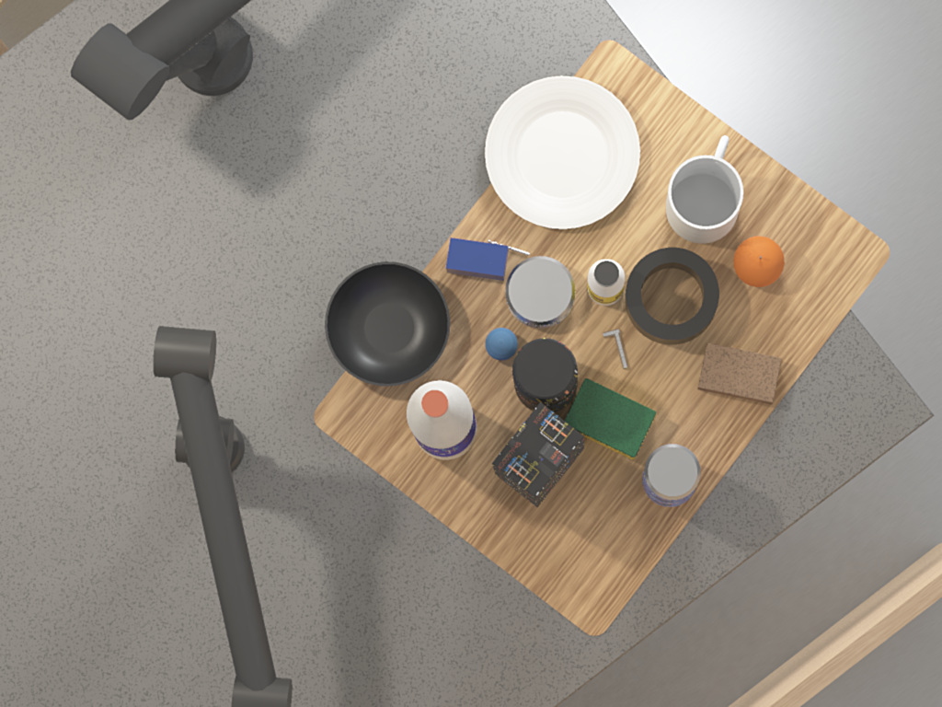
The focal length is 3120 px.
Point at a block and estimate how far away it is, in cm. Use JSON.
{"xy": [476, 259], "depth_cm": 378.6}
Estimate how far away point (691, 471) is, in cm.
366.3
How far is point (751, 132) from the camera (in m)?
4.672
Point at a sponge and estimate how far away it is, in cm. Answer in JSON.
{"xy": [610, 419], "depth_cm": 375.8}
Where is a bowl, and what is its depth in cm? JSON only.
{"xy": [387, 323], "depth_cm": 381.5}
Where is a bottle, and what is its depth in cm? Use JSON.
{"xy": [605, 282], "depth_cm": 369.1}
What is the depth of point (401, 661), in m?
3.771
